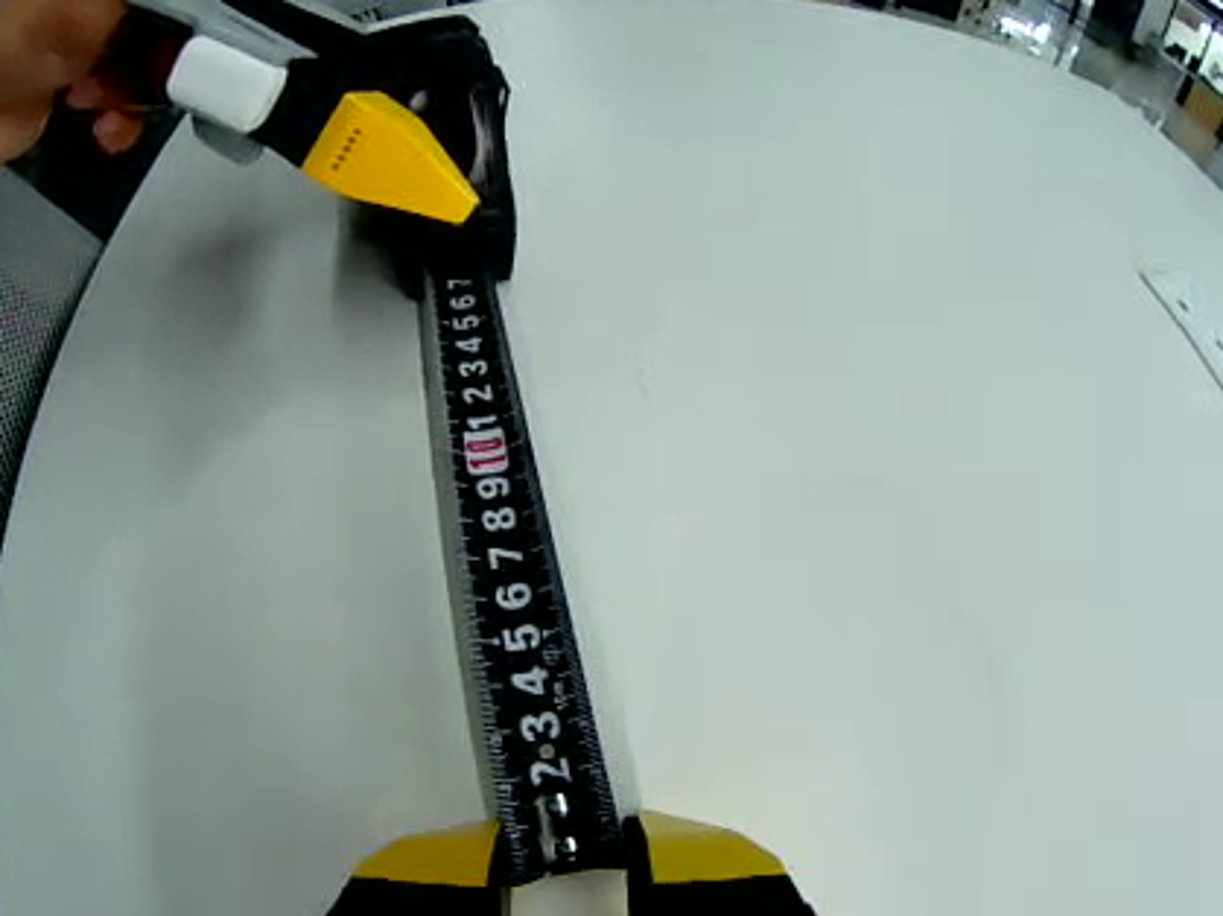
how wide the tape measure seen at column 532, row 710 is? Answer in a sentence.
To fit around the tape measure seen at column 532, row 710, the fingers should spread 0.023 meters.
